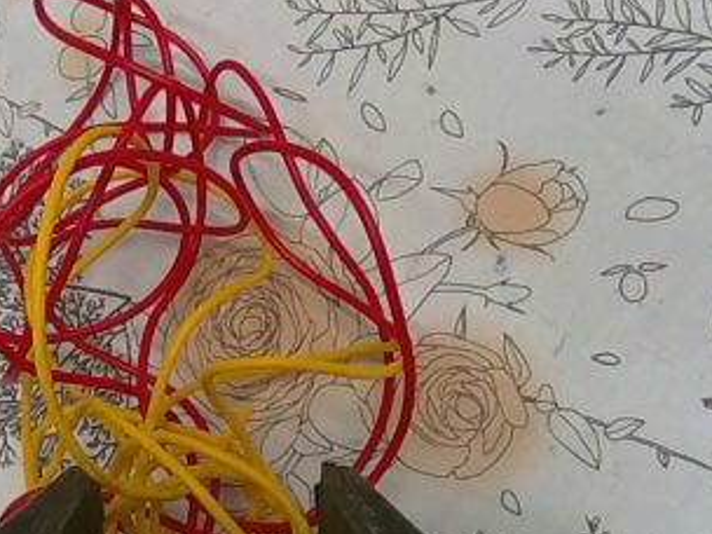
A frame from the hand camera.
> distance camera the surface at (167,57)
About 20.0 centimeters.
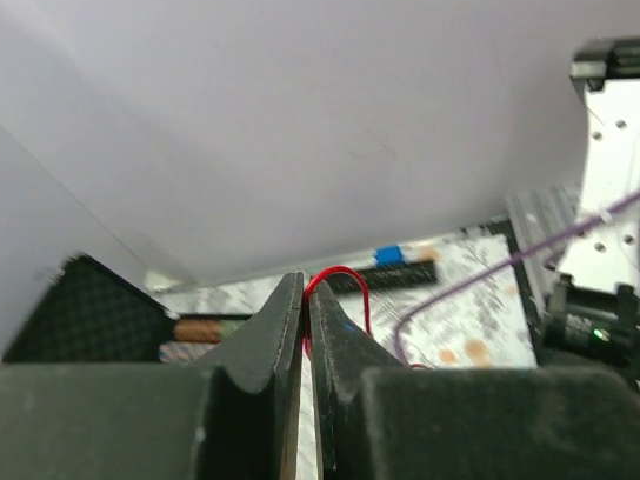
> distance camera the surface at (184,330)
About 80.4 centimeters.
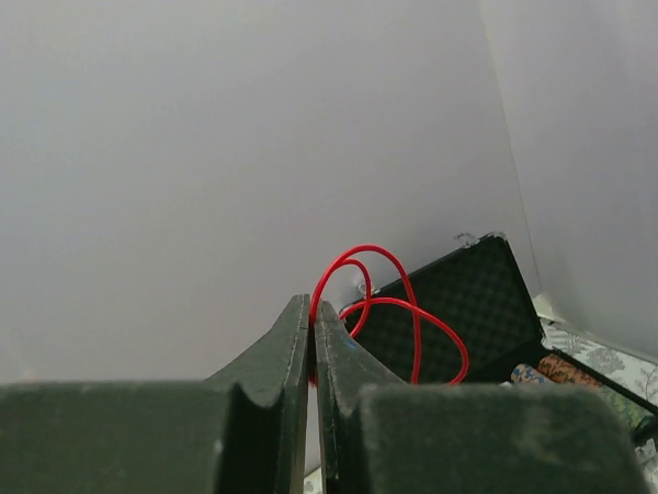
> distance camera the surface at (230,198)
About 57.6 centimeters.
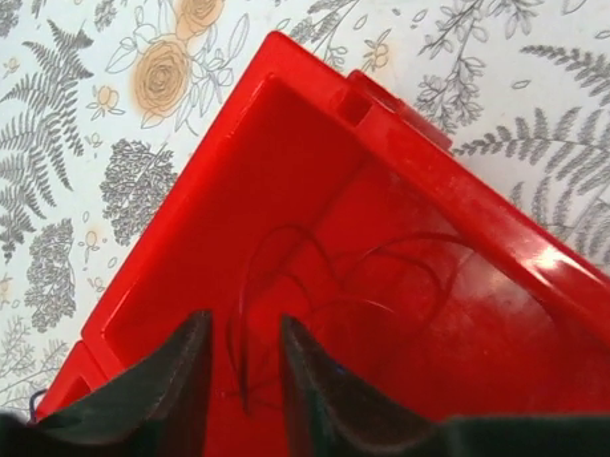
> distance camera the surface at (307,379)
About 9.3 centimeters.
